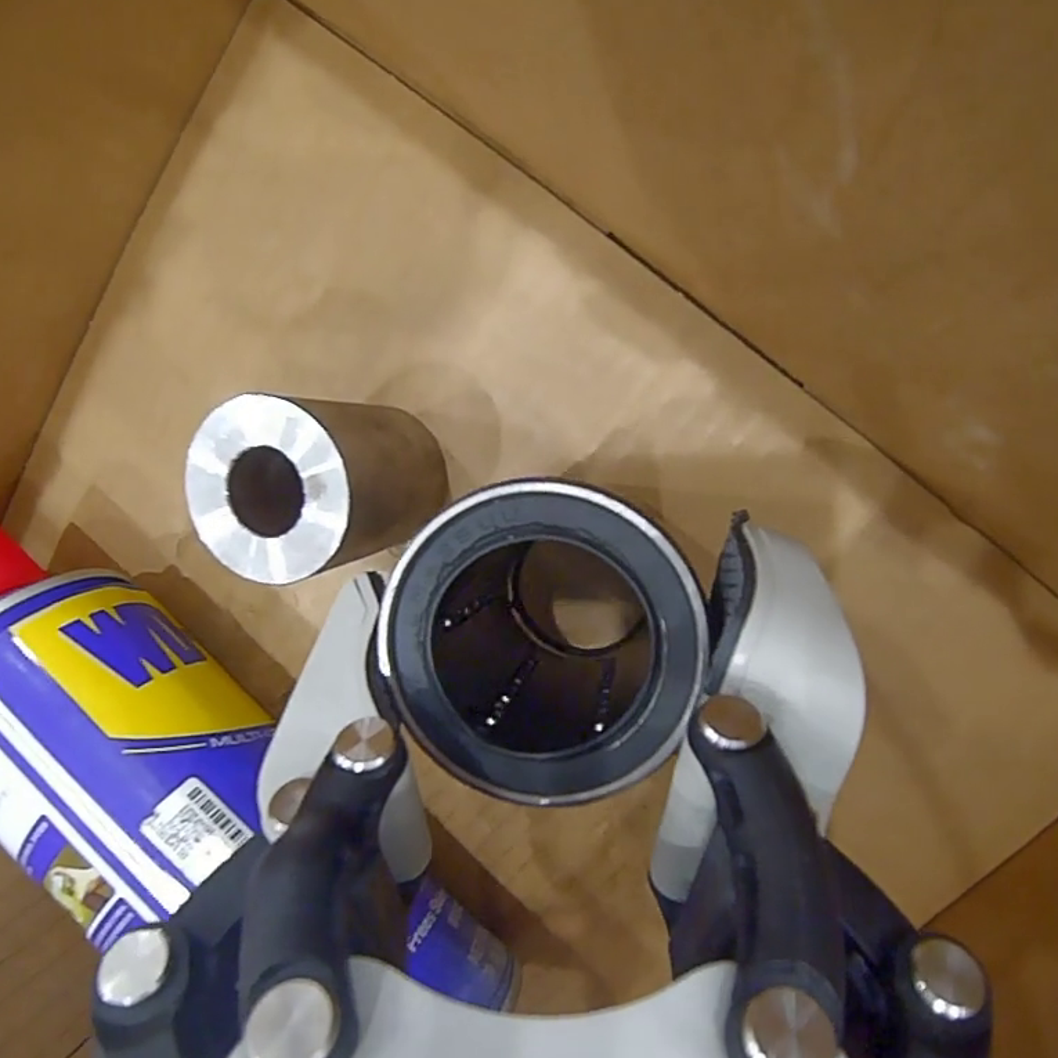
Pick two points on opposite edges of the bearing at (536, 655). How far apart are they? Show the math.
Real span ≈ 4.8 cm
Edge pixels: (477, 789), (609, 495)
Span in pixels = √((609 − 477)² + (789 − 495)²) = 322 px
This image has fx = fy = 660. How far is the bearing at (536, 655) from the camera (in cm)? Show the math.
Distance = focal length × real span / span in pixels = 660 × 4.8 / 322 = 9.8 cm
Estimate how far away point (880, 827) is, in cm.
16.6
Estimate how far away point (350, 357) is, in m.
0.17
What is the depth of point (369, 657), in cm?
10.3
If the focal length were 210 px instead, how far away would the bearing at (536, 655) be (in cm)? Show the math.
Distance = focal length × real span / span in pixels = 210 × 4.8 / 322 = 3.1 cm
